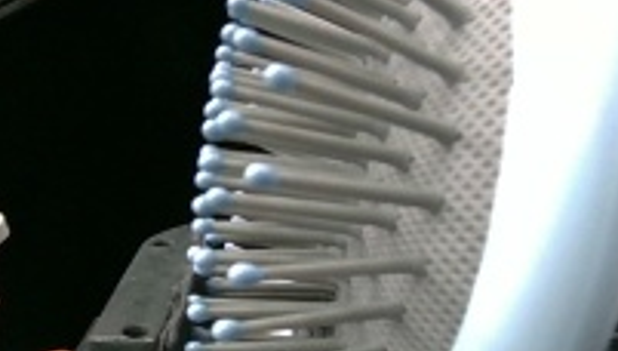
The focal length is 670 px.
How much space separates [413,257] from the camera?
7.6 centimetres

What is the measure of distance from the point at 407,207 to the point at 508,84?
0.018m

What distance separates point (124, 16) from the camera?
54.25 inches

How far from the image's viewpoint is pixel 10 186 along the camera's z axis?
4.163 feet

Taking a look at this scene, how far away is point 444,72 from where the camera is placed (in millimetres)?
77

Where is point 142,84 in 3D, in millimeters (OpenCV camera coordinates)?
(-346, -187, 1404)

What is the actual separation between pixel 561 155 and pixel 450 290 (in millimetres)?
18

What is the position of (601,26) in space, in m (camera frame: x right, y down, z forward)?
(0.027, -0.014, 0.064)

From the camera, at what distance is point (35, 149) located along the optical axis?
129.0 centimetres

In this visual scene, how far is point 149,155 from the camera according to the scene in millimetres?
1417

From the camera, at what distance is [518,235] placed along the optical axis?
0.216ft

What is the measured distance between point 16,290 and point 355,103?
135.5cm

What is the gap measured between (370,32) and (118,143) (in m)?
1.361

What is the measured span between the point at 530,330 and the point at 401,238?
0.063 feet

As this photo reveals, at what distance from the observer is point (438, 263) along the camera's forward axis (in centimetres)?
7.4

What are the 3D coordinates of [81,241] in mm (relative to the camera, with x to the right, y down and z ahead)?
(-465, 136, 1348)

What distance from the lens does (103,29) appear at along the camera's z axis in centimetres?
135.4

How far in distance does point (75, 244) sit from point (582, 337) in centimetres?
137.7
